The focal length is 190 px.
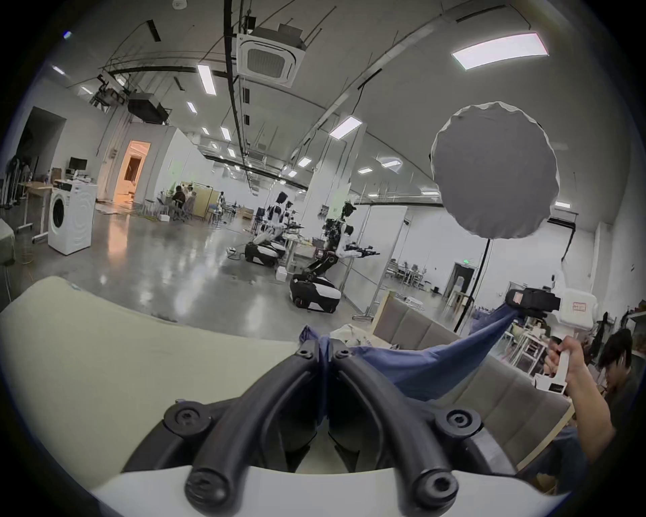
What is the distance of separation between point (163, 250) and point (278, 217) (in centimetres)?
235.0

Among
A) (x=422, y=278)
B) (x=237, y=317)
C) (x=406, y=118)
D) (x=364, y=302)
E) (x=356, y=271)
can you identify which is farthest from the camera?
(x=422, y=278)

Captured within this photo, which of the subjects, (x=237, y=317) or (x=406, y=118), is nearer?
(x=237, y=317)

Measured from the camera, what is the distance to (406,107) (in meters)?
3.70

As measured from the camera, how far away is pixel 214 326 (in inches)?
57.52

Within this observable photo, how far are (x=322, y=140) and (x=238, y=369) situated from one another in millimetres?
7109

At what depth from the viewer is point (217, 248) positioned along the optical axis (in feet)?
12.83

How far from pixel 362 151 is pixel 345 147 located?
3.459 ft

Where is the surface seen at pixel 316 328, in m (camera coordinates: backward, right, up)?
(-2.099, -0.080, -0.789)

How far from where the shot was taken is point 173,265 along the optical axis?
2259mm

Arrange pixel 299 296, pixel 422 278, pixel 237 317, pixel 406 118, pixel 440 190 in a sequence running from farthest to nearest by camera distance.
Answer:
pixel 422 278
pixel 406 118
pixel 299 296
pixel 237 317
pixel 440 190

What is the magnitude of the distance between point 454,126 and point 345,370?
1.35 meters

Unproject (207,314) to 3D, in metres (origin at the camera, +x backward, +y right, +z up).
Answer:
(-1.588, -1.116, -0.533)

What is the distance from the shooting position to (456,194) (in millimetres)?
940

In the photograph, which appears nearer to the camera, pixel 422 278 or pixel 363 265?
pixel 363 265

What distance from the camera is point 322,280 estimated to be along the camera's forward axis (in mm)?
2784

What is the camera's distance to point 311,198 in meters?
5.86

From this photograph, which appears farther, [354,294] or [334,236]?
[354,294]

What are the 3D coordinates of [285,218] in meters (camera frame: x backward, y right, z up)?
(-4.572, -0.916, 0.996)

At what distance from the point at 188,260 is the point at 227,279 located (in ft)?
2.86

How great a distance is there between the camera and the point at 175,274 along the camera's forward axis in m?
2.05

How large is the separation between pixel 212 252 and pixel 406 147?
696.8 centimetres

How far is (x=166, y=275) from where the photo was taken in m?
1.90
